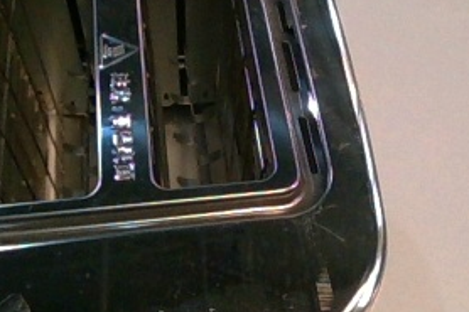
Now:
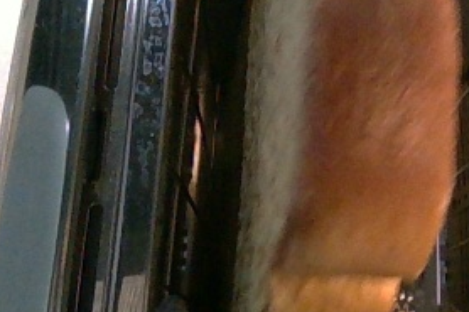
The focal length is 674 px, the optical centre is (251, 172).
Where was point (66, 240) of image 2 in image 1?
out of view
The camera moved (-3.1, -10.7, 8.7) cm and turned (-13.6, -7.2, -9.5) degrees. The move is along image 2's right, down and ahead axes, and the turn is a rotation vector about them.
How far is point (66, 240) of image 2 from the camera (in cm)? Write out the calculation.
In image 1: out of view, so can't triangulate
Depth ≈ 12.1 cm
